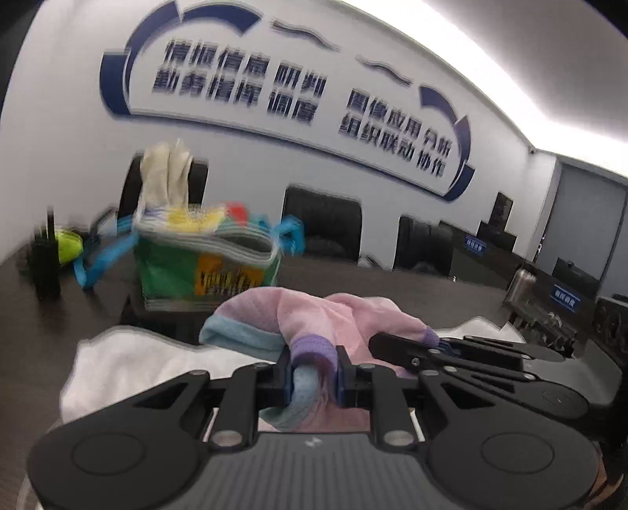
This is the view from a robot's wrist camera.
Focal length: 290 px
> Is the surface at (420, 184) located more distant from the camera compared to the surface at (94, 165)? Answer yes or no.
Yes.
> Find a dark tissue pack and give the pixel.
Dark tissue pack not visible.
